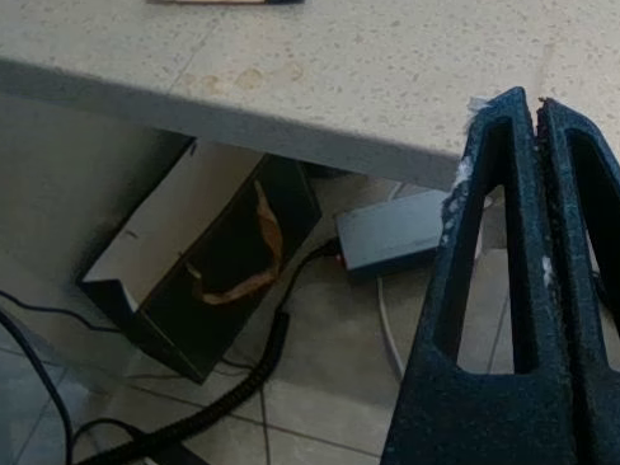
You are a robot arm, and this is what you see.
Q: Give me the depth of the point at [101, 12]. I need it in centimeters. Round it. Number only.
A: 47
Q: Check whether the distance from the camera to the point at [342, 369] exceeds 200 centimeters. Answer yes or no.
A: No.
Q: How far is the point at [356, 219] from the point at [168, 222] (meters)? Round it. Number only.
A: 0.33
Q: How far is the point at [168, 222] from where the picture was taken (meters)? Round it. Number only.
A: 1.06
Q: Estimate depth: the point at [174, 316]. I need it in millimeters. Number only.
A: 1098
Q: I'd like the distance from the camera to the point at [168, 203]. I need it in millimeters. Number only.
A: 1066
